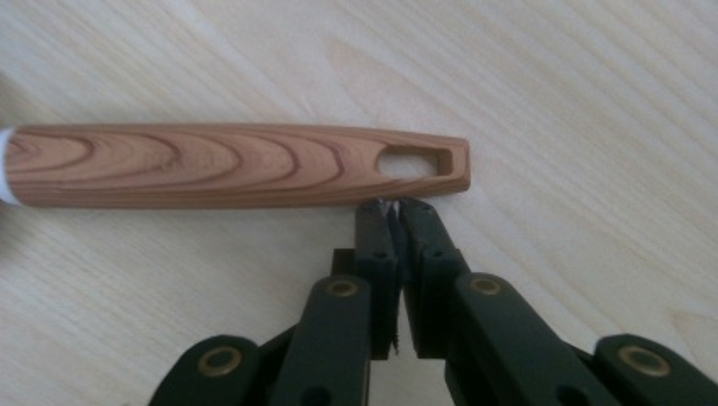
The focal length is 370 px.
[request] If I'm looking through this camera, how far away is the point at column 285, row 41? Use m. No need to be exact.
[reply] 0.12m.
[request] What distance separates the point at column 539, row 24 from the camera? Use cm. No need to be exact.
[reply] 13cm.
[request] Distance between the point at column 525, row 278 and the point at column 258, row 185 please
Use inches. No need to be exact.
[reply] 4in.
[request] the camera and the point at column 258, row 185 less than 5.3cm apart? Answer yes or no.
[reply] No.
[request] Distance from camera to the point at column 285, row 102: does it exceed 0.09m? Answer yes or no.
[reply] Yes.
